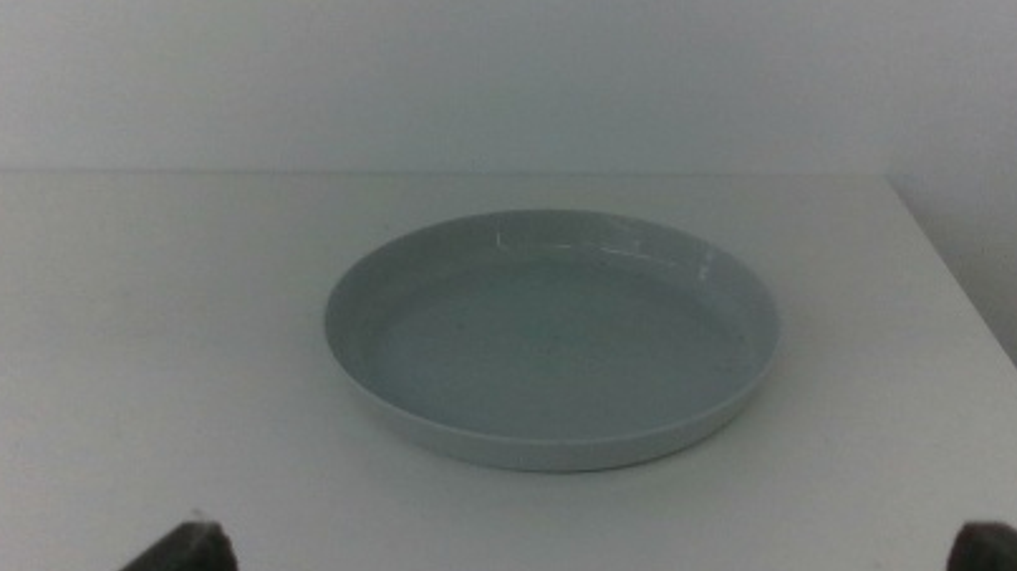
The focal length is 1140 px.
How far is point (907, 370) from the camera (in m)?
0.478
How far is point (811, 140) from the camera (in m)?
0.648
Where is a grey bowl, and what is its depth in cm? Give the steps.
Position in the image: (556, 334)
Endpoints: (329, 341), (775, 341)
Size in the image = 775 - 329 = 446 px
Real size ~ 18.0 cm
Depth = focal length * real size / size in the image = 1140 * 18.0 / 446 = 46.0 cm
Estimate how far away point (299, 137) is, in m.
0.639
